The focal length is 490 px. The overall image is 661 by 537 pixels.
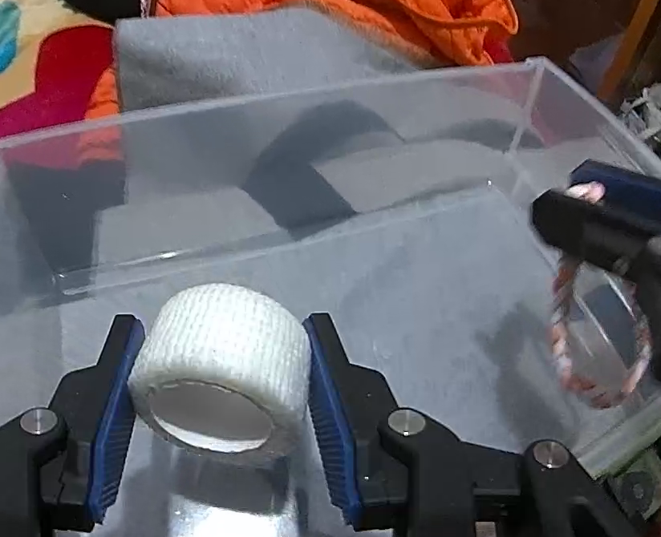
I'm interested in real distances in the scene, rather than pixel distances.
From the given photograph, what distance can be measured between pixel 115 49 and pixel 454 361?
0.267m

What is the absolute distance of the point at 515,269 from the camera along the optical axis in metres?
0.238

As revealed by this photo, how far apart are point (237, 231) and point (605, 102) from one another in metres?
1.480

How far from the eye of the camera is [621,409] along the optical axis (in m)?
0.194

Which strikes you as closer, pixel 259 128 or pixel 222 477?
pixel 222 477

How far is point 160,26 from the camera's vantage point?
0.281 metres

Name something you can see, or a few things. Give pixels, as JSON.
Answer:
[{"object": "clear rectangular plastic bin", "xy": [529, 89]}]

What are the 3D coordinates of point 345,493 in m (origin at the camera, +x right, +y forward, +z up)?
(0.004, 0.073, -0.036)

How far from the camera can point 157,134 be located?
0.166 metres

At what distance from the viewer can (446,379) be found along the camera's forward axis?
195 mm

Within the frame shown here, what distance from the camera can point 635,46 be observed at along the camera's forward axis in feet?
3.643

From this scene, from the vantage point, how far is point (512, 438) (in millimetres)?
182

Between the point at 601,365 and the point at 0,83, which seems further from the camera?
the point at 0,83

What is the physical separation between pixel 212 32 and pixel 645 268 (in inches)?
11.30

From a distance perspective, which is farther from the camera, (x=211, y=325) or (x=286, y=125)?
(x=286, y=125)

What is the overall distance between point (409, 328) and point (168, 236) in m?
0.111

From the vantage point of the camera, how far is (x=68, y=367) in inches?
6.73

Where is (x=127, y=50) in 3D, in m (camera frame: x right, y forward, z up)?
(-0.125, 0.270, 0.137)
